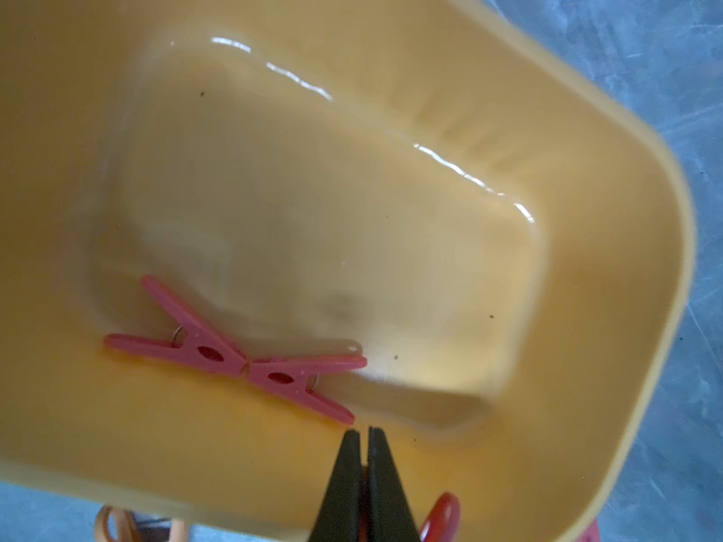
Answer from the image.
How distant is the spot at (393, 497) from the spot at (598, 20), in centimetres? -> about 28.4 cm
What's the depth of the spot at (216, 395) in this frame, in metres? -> about 0.124 m
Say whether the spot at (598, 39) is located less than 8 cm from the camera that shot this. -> nope
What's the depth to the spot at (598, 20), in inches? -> about 7.8 in
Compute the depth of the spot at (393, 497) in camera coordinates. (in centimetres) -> about 6.1 cm
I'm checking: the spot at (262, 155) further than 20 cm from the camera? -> nope
